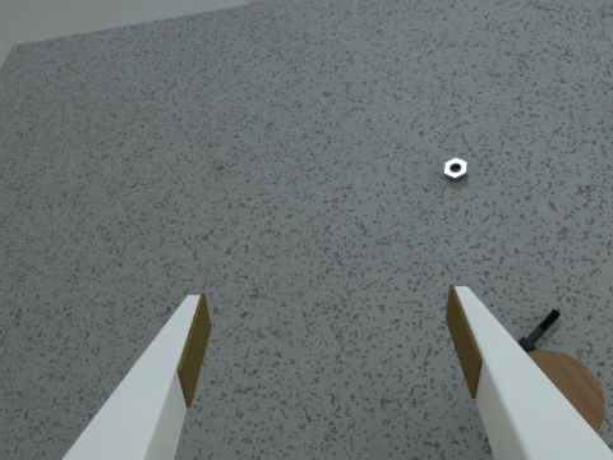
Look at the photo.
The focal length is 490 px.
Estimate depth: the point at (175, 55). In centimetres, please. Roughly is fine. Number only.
60
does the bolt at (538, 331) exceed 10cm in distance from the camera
yes
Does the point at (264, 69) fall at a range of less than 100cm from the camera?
yes
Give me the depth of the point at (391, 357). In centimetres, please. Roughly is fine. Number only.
35
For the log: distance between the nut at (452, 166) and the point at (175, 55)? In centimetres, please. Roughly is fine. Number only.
38
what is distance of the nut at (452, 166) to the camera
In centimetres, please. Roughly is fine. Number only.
40
